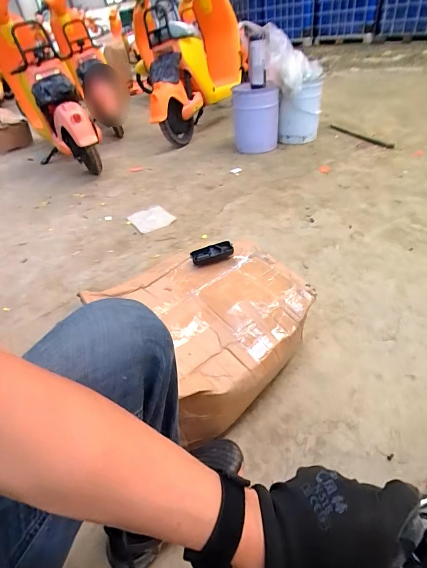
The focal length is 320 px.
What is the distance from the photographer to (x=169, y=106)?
2.177 meters

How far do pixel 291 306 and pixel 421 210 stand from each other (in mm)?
1028

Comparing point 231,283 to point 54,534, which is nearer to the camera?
point 54,534

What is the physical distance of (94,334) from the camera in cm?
28.7

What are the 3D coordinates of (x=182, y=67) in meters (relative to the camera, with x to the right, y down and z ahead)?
(-0.214, -1.474, 2.205)

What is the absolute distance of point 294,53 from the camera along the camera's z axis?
1886 millimetres

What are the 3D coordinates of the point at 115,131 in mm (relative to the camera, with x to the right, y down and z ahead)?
(-762, -1183, 2508)

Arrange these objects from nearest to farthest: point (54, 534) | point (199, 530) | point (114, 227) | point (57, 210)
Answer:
point (199, 530), point (54, 534), point (114, 227), point (57, 210)

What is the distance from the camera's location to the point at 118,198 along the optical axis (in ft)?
5.690

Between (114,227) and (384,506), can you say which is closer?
(384,506)

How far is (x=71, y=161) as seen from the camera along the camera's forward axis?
2240 mm

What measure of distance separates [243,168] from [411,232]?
0.974 meters

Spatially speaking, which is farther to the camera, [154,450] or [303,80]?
[303,80]

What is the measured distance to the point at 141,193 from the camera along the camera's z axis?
5.798 ft

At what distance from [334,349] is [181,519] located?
72.1cm

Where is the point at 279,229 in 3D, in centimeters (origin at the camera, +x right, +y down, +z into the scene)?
(27.2, -22.3, 133.5)

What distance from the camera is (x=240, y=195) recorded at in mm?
1603

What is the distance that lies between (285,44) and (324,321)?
1.732 meters

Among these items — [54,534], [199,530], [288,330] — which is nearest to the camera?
[199,530]

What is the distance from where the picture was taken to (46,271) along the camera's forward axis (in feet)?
4.128

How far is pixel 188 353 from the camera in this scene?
641 millimetres

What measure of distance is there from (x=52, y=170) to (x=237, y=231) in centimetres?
173.8

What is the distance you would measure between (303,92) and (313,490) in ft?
6.945
